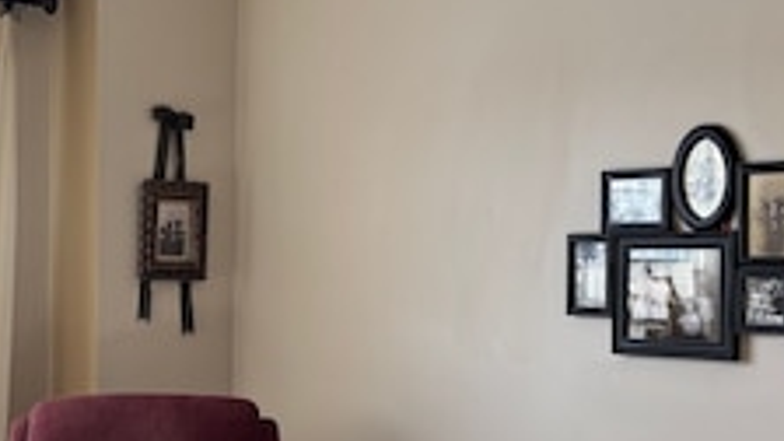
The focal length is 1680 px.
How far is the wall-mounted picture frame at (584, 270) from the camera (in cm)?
397.1
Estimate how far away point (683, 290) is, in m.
3.748
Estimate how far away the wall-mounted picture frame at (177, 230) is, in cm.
495.7
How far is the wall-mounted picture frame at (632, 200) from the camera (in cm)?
384.8
